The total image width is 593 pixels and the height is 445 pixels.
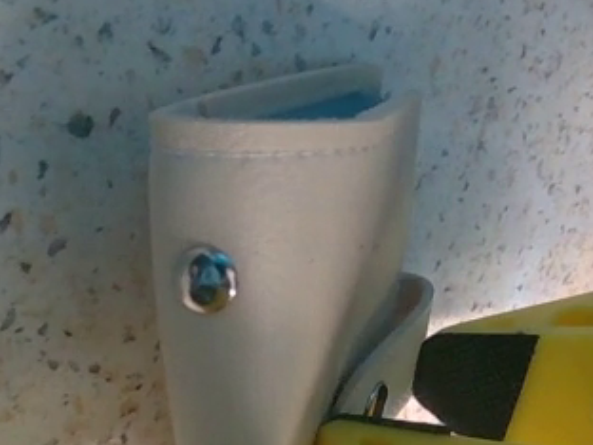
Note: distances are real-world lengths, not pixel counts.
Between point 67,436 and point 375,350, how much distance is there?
0.05m

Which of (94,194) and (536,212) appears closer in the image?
(94,194)

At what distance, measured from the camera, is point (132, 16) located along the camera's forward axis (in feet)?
0.32

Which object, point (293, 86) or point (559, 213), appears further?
point (559, 213)

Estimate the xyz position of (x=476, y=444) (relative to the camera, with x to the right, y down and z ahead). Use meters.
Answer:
(0.024, 0.030, 0.099)

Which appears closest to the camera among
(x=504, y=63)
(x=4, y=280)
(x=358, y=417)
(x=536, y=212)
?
(x=4, y=280)

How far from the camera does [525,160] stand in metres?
0.19

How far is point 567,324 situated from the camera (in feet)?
0.47

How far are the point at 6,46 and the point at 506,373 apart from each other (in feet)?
0.34

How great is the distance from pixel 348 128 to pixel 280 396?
3.6 cm

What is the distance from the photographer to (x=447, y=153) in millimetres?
165

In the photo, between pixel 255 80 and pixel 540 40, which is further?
pixel 540 40

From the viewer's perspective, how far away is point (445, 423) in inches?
5.92

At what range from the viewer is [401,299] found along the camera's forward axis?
0.477ft

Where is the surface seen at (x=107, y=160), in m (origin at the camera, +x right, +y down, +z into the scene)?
(-0.026, -0.008, 0.100)

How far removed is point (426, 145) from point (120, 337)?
3.14 inches

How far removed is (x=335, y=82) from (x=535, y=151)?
86 mm

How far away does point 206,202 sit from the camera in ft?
0.30

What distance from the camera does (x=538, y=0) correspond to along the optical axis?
179 millimetres

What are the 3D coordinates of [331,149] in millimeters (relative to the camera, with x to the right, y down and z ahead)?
(4, -9, 98)

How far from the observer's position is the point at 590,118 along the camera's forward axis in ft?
0.70

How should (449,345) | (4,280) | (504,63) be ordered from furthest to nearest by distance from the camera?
(504,63) → (449,345) → (4,280)

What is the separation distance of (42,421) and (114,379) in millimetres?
13
